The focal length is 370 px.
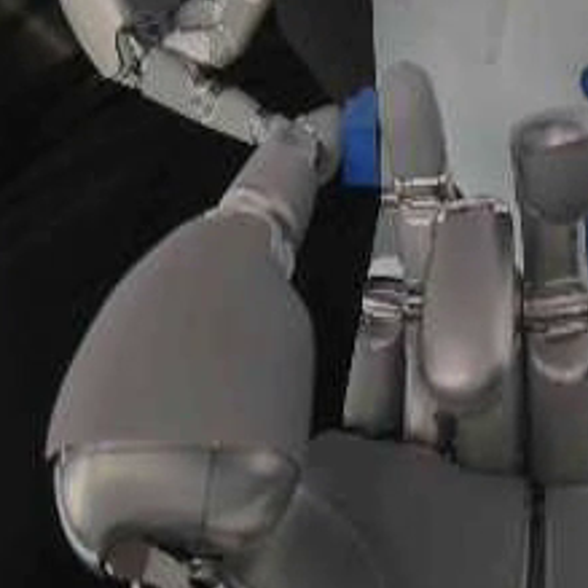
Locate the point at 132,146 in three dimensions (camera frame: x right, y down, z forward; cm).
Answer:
(-52.1, -36.0, 107.7)

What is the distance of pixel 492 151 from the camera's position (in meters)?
0.221

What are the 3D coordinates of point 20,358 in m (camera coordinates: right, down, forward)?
(-0.708, 0.155, 0.816)

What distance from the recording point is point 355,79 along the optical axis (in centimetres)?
41.7

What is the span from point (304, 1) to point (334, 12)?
0.110m

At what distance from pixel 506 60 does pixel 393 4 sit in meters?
0.128

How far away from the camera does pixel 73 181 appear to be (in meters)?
1.072

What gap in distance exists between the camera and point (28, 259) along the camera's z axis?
96.7 cm

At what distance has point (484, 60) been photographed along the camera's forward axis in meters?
0.179

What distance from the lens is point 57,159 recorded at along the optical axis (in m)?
1.154

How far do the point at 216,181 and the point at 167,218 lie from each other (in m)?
0.147

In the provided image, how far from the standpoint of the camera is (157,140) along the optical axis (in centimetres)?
106.1

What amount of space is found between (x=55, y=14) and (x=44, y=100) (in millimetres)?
262

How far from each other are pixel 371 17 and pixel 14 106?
1.366m

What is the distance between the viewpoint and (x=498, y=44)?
0.550 ft

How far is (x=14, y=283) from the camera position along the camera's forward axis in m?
0.936

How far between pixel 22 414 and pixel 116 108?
2.946 ft

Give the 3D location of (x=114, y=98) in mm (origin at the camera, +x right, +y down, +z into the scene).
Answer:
(-682, -556, 1201)
